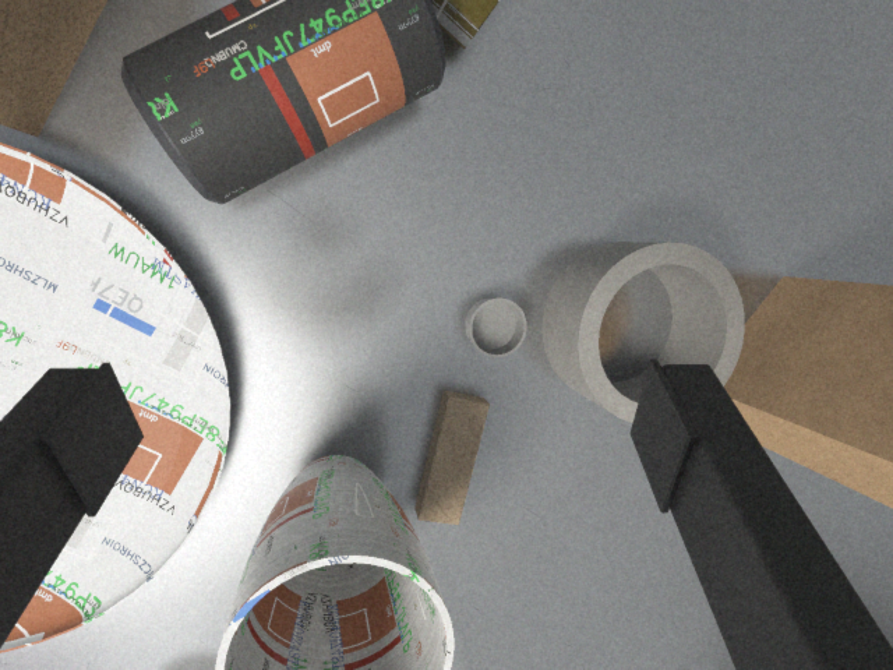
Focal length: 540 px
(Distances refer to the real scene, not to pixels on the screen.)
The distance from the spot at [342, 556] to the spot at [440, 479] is 5 in.
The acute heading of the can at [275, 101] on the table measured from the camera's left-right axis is 29 degrees.
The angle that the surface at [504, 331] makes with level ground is 1 degree.
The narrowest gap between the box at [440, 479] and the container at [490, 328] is 1 in.
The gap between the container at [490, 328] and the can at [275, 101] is 4 in.
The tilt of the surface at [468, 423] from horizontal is 0 degrees.
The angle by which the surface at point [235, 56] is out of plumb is 78 degrees.
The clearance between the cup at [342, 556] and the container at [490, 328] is 3 in.
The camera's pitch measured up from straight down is 16 degrees.
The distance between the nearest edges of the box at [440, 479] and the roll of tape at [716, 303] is 2 in.
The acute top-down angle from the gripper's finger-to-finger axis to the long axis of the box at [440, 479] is 76 degrees.
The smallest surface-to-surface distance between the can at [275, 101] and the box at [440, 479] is 6 in.
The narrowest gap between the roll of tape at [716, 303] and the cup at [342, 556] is 4 in.
